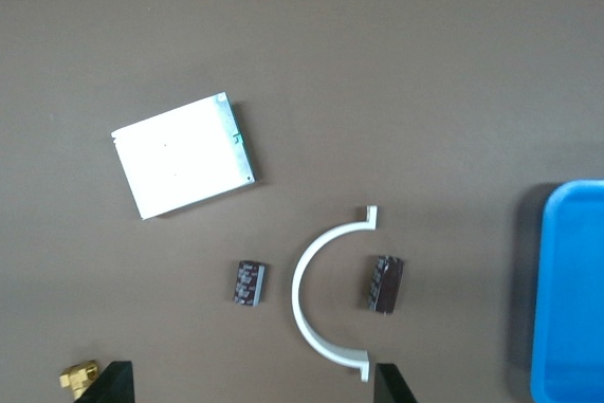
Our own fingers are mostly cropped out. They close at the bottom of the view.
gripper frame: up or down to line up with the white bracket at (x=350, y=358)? down
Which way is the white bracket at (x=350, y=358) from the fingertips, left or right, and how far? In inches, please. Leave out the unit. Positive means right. +3.6
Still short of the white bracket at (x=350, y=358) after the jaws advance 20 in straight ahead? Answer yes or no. No.
